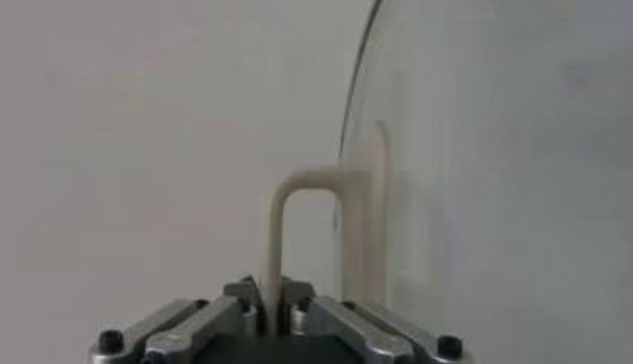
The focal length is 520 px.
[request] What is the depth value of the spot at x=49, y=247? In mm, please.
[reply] It's about 524 mm away.
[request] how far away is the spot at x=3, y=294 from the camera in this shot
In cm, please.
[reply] The spot at x=3, y=294 sits about 52.4 cm away.
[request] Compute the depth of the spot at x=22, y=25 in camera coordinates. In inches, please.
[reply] Somewhere near 18.8 in.
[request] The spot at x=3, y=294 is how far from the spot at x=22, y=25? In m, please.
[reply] I get 0.289 m.
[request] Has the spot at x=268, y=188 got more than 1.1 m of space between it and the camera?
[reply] No.
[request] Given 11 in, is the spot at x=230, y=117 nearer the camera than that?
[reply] No.
